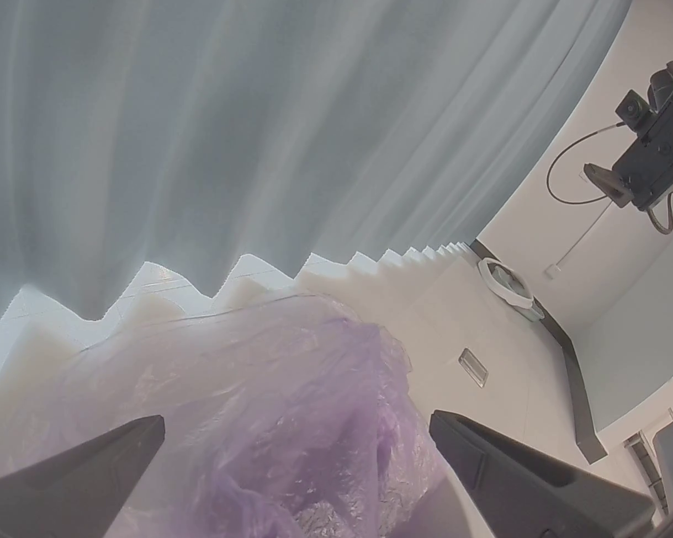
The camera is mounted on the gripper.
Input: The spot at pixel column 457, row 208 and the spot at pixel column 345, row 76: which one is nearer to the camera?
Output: spot at pixel column 345, row 76
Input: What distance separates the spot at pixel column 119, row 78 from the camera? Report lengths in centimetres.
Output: 15.5
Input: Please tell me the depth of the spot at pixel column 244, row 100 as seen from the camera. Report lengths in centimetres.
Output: 30.4
